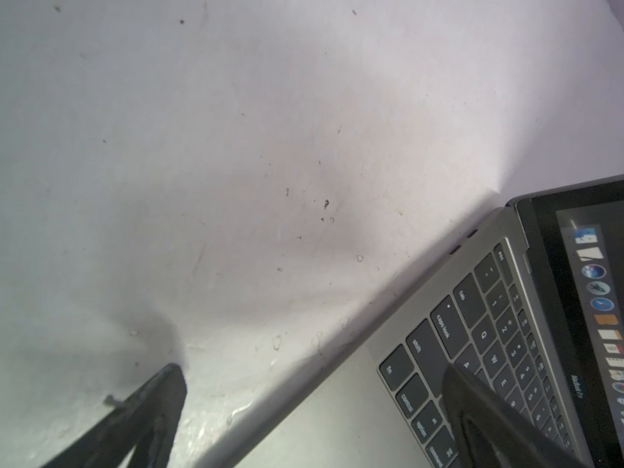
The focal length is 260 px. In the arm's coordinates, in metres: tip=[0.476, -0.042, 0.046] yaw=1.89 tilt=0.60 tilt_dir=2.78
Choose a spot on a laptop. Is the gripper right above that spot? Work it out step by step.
Laptop: at (559, 304)
Spot straight below the gripper: (295, 349)
Offset right in the picture: about 0.171 m
Offset up in the picture: about 0.005 m
Picture right, in the arm's axes = (cos(yaw), sin(yaw)) = (cos(1.89), sin(1.89)) = (-0.314, 0.949)
Picture up, in the arm's axes = (-sin(yaw), cos(yaw)) = (-0.949, -0.314)
Move = offset right * picture right + offset up * picture up = 0.171 * (-0.314, 0.949) + 0.005 * (-0.949, -0.314) = (-0.058, 0.161) m
New position = tip + move = (0.476, -0.042) + (-0.058, 0.161) = (0.418, 0.119) m
Distance to move = sqrt((-0.058)^2 + 0.161^2) = 0.171 m
Lined up (within 0.02 m)? 0.171 >= 0.02, so no
